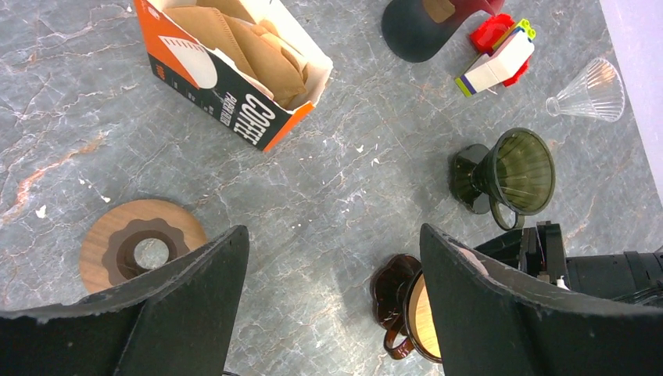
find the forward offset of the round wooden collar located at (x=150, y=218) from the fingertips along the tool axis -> 88 mm
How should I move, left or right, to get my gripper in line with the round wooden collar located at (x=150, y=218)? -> left
